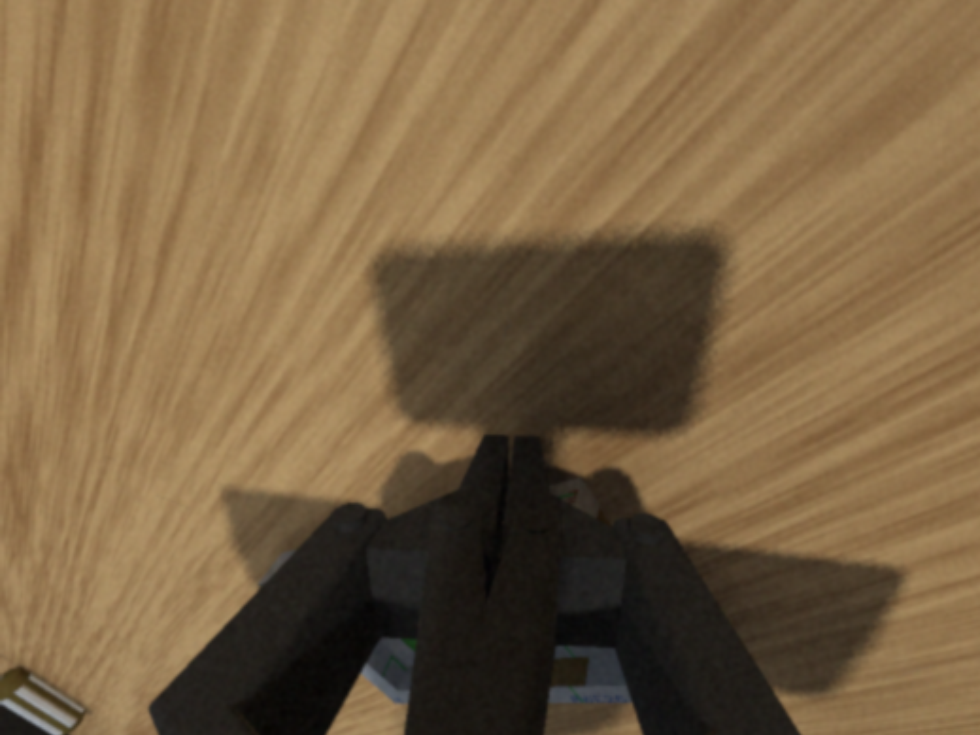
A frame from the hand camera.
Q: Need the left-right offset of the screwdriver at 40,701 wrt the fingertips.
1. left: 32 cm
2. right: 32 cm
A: 1. left: 32 cm
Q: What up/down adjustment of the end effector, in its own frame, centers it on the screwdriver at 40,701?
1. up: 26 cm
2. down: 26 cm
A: 2. down: 26 cm
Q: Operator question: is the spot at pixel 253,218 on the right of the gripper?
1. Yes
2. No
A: 2. No
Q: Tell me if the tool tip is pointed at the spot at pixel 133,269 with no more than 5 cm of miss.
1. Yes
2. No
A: 2. No
